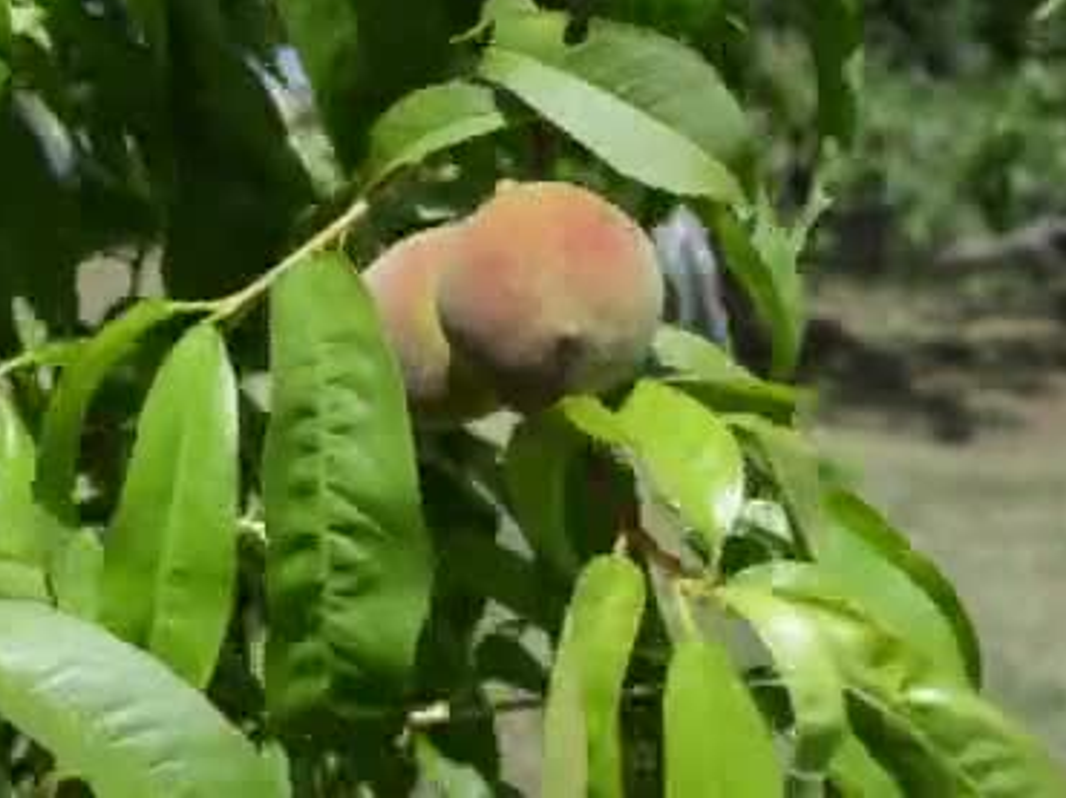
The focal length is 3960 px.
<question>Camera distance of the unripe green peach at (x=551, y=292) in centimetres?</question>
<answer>91 cm</answer>
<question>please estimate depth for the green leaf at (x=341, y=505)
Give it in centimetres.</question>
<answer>89 cm</answer>
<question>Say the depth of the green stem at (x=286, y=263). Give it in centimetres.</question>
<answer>92 cm</answer>
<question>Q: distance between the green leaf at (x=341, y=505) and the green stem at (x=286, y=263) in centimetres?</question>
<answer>7 cm</answer>
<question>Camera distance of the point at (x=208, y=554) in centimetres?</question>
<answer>89 cm</answer>
